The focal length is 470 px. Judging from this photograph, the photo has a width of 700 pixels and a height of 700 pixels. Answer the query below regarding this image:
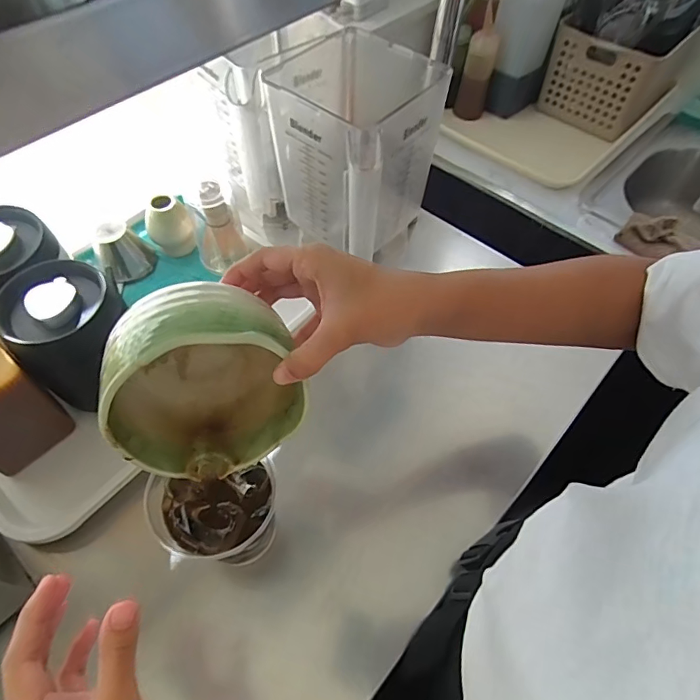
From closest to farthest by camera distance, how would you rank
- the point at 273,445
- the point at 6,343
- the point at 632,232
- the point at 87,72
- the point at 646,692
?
the point at 646,692 < the point at 273,445 < the point at 6,343 < the point at 87,72 < the point at 632,232

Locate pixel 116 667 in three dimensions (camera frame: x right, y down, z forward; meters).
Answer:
(-0.118, 0.160, 0.228)

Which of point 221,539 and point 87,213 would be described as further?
point 87,213

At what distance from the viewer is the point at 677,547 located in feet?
0.640

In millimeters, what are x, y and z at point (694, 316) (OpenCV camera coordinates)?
(209, -20, 290)

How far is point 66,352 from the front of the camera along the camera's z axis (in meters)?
0.408

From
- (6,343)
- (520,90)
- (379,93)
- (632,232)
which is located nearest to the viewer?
(6,343)

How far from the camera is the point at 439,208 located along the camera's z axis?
0.769 m

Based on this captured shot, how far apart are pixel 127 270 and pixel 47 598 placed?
0.417 metres

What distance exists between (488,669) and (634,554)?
117 millimetres

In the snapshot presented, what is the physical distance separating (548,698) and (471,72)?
86.4 cm

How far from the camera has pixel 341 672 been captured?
77.5cm

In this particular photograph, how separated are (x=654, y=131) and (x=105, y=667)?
3.448 feet

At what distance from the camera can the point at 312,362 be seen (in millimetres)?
262

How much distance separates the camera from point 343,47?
51.4 cm

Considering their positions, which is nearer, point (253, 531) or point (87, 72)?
point (253, 531)

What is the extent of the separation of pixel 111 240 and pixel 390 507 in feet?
1.711

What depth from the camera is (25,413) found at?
41.5 cm

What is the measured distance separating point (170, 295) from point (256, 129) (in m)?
0.303

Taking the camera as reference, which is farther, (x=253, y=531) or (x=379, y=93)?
(x=379, y=93)

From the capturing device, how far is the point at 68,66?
16.59 inches

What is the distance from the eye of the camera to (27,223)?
1.514 ft

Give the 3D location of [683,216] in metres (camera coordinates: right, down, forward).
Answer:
(0.587, -0.234, 0.850)
